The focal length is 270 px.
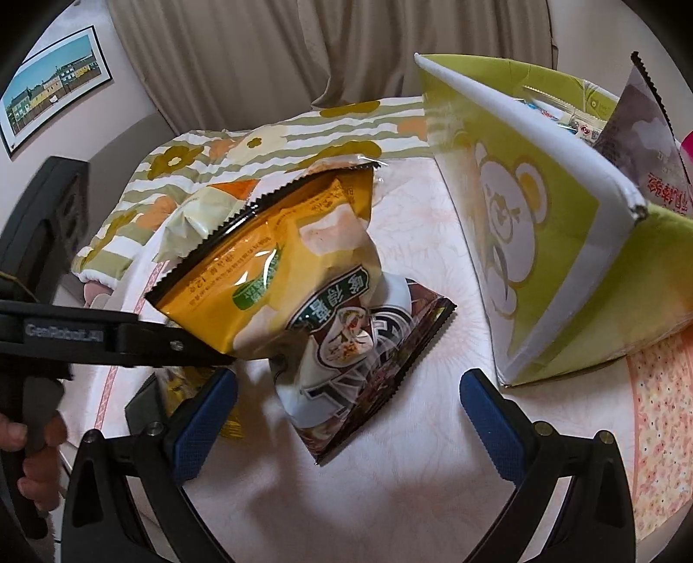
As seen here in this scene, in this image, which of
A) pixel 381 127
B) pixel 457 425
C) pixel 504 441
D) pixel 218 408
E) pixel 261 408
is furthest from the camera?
pixel 381 127

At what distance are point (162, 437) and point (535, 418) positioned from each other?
0.171 m

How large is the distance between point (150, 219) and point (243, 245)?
878 millimetres

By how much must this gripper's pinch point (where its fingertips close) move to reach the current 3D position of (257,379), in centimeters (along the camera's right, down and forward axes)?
(-6.2, 2.2, 3.8)

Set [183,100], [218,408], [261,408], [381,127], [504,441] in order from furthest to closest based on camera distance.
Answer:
[183,100]
[381,127]
[261,408]
[218,408]
[504,441]

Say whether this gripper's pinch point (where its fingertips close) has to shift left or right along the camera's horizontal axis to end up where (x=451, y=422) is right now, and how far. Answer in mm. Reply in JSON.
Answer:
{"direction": "right", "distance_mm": 55}

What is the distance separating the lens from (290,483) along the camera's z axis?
123mm

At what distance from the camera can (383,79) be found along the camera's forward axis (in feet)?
3.260

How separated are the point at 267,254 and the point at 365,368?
63 mm

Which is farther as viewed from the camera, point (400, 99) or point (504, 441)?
point (400, 99)

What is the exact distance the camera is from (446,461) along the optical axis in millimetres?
111

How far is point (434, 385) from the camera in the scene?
13.7 centimetres

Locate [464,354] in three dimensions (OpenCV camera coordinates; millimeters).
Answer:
(70, 36, 143)

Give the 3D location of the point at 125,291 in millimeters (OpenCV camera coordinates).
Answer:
(-280, -4, 252)

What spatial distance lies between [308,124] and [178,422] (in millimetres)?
1141

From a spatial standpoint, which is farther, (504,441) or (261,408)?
(261,408)

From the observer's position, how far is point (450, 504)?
96 millimetres

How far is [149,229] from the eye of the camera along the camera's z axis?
0.651 metres

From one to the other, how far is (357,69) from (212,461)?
1.426 metres

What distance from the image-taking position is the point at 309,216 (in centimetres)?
9.5

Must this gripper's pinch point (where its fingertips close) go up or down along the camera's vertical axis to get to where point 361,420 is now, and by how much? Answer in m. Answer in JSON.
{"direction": "down", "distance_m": 0.028}

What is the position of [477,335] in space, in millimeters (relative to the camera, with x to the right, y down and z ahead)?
(81, 26, 148)

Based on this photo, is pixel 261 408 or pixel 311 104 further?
pixel 311 104

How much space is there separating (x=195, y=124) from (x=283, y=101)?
0.583 metres

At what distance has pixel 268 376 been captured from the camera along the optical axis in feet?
0.548

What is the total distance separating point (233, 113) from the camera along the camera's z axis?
1.206 m

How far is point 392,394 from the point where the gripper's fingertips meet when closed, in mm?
30
